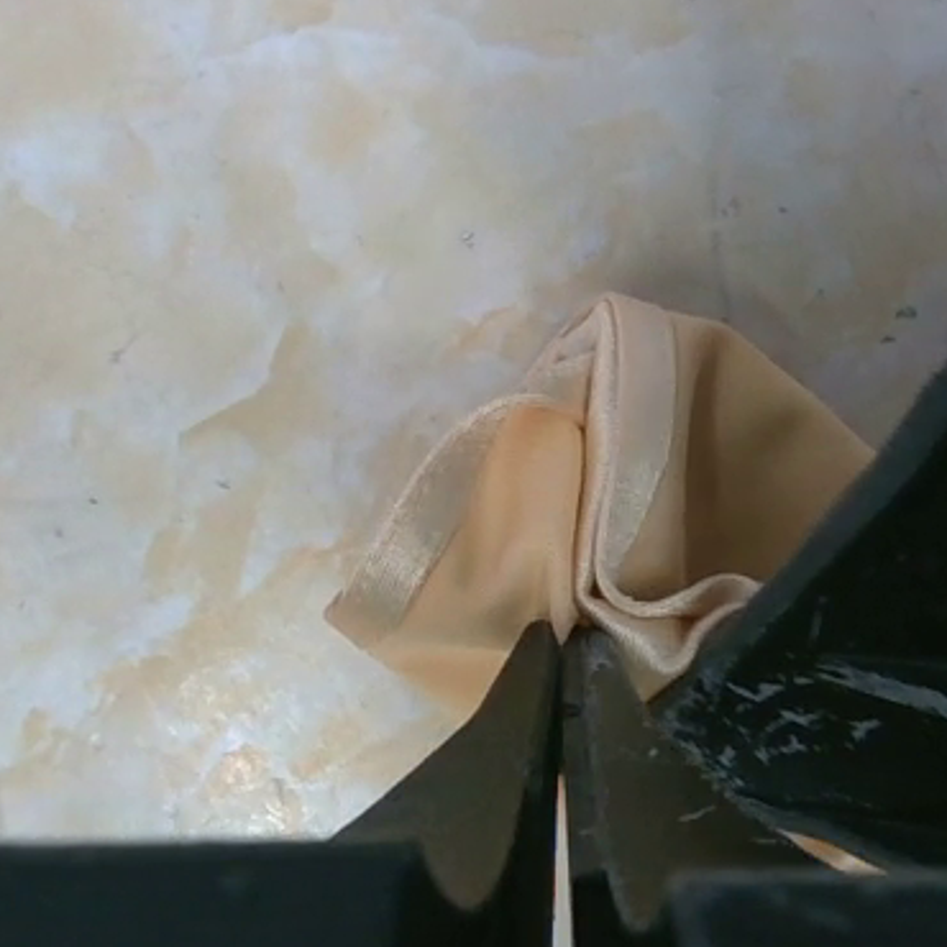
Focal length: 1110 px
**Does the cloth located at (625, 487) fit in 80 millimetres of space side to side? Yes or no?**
Yes

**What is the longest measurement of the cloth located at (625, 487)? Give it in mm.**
Best guess, 68 millimetres.

